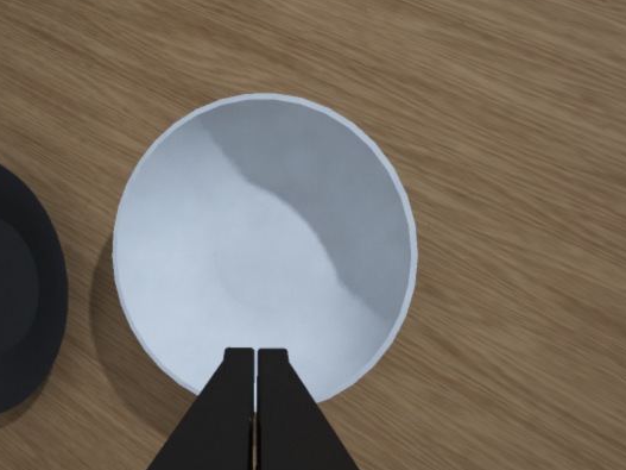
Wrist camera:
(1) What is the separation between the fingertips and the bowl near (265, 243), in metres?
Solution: 0.160
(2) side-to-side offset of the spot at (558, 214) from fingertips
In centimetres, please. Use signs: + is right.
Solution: +15.7
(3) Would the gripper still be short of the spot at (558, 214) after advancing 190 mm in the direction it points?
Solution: No
